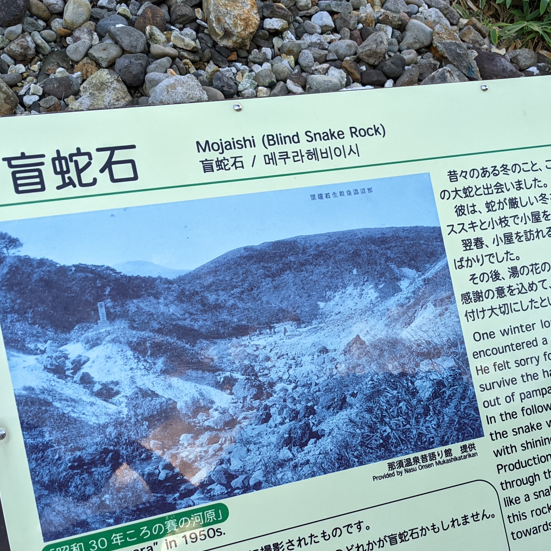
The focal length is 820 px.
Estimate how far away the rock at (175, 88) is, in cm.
340.0
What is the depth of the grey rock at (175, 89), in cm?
340.0
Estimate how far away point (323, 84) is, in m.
3.44
